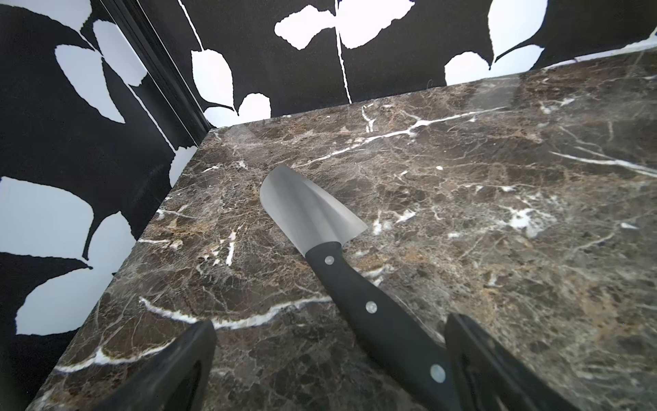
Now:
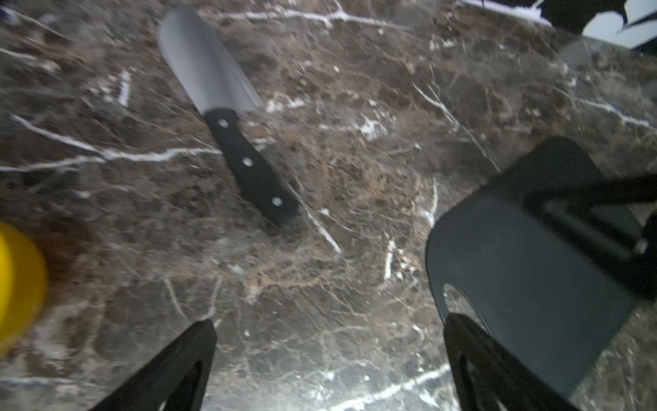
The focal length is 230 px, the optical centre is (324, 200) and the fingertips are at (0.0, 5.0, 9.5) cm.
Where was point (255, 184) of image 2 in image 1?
[392, 344]
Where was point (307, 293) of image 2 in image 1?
out of view
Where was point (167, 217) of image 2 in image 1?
out of view
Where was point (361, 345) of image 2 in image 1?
out of view
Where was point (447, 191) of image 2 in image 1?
out of view
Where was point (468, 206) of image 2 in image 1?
out of view
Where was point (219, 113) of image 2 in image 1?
[322, 249]
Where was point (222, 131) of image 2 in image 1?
[328, 270]
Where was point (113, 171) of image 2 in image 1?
[213, 347]
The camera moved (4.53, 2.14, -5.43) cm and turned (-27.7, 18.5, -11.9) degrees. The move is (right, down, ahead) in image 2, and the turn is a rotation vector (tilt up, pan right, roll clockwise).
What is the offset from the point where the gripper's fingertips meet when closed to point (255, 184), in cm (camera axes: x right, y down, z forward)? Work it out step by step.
Match in image 1: (392, 344)
Lens distortion: small
With the camera's turn undone = (392, 344) rotated by (27.7, -18.5, 11.9) degrees = (296, 217)
Shift in x = 296 − 255 = 41 px
Pixels from centre = 296 − 324 = -28 px
Depth = (focal length × move right − pixels from centre × move ahead) ÷ shift = (230 × 4.53 − (-28) × (-5.43)) ÷ 41 = (1041.9 − 152.04) ÷ 41 = 889.86 ÷ 41 = 21.7 cm
Right of the camera = (x − centre x) × depth ÷ focal length = (255 − 324) × 21.7 ÷ 230 = -6.5 cm
Down from the camera = (y − centre y) × depth ÷ focal length = (184 − 200) × 21.7 ÷ 230 = -1.5 cm
Offset = (right, down, depth) − fingertips = (-6.5, -1.5, 21.7) − (0.0, 5.0, 9.5) = (-6.5, -6.5, 12.2) cm
If I closed now, would that point be between the fingertips? no
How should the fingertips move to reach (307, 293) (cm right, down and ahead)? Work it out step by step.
Match in image 1: out of view, so can't triangulate
Estimated depth ≈ 21.8 cm
Right of the camera ≈ -1.6 cm
Down from the camera ≈ 8.2 cm
Offset = (right, down, depth) − fingertips = (-1.6, 8.2, 21.8) − (0.0, 5.0, 9.5) = (-1.6, 3.2, 12.3) cm
If I closed now, would that point be between the fingertips? no
